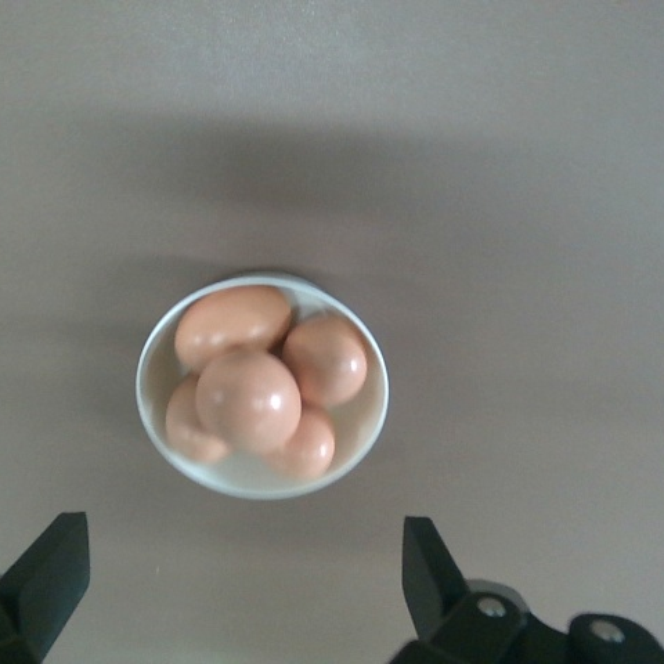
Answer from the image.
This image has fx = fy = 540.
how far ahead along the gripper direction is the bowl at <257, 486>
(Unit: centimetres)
11.1 cm
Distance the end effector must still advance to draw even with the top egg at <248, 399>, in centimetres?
6.6 cm
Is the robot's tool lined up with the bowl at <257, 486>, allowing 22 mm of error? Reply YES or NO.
NO
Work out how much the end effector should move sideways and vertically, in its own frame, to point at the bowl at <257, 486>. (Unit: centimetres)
left 0.3 cm / down 3.2 cm
